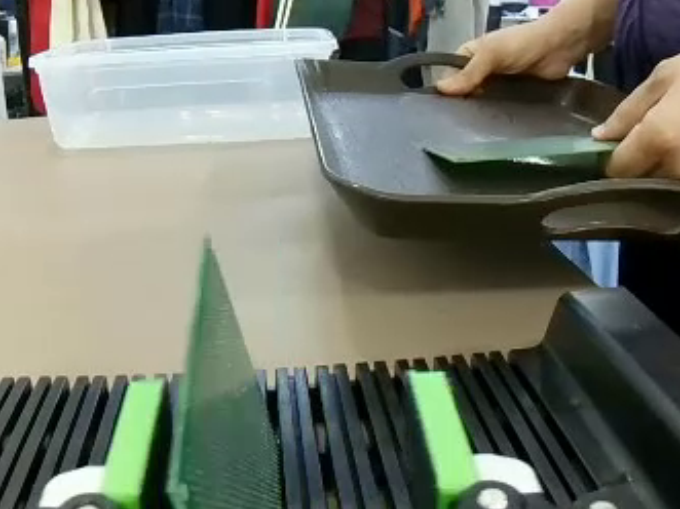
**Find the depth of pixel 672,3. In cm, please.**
About 47.3 cm from the camera.

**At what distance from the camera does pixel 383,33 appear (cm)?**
Looks like 364.5 cm.

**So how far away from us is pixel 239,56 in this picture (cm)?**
70.9 cm, roughly.

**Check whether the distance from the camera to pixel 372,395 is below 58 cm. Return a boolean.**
true

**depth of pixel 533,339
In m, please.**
Maybe 0.350 m.

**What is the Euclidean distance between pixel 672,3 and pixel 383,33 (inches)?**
~130.3 in

